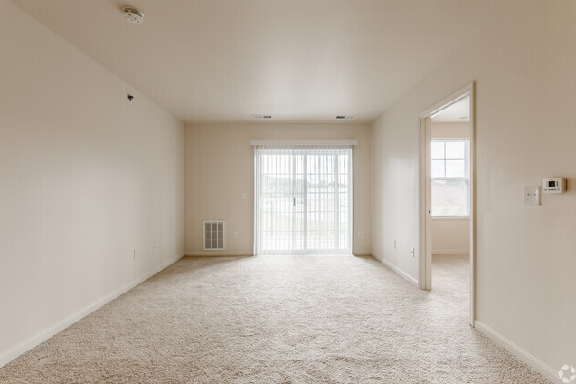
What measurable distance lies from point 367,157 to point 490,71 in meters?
3.26

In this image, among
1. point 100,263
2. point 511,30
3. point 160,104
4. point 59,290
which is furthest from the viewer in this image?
point 160,104

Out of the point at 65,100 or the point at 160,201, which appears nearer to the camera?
the point at 65,100

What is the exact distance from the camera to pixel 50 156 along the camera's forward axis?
95.3 inches

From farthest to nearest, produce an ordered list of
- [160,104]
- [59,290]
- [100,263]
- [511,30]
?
[160,104] → [100,263] → [59,290] → [511,30]

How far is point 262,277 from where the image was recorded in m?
4.09

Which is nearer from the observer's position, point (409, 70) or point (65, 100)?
point (65, 100)

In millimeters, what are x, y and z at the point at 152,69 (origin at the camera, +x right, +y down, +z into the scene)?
(-1472, -1329, 3212)

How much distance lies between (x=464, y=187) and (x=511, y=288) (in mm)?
4169

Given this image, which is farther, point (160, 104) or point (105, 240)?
point (160, 104)

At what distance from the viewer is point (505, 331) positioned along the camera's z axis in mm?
2183

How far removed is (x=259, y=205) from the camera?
219 inches

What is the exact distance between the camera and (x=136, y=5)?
2131mm

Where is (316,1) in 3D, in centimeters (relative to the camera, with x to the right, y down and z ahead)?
(20, -135, 210)

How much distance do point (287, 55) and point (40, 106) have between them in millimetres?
2120

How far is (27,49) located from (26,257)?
1547 millimetres

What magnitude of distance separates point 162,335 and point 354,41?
2.99m

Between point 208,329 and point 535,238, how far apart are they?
252 cm

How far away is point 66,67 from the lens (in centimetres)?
260

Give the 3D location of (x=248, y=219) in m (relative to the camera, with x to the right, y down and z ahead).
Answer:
(-0.75, 0.52, 5.56)

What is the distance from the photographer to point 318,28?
2423 millimetres

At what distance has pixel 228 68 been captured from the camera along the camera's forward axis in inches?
125

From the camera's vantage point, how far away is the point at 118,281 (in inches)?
133
